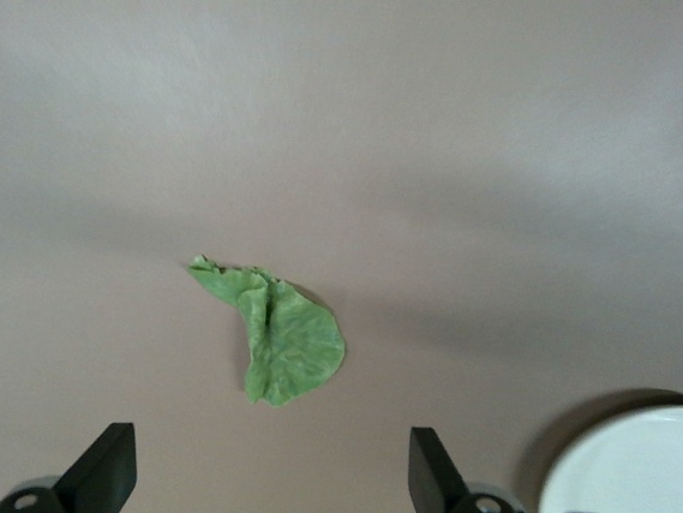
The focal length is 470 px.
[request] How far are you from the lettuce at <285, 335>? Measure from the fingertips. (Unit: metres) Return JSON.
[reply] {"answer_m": 0.223}
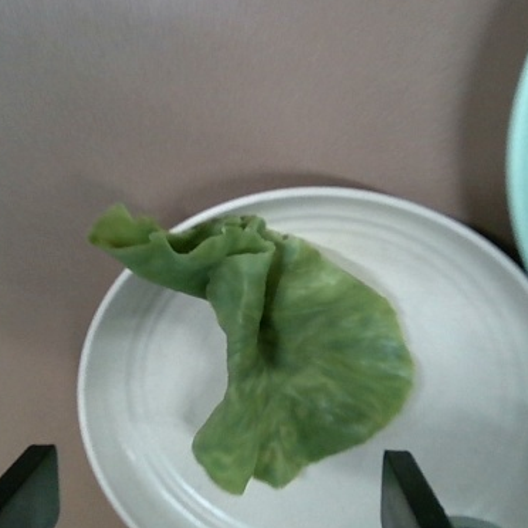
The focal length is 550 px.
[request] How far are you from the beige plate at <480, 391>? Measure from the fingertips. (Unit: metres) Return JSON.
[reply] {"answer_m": 0.116}
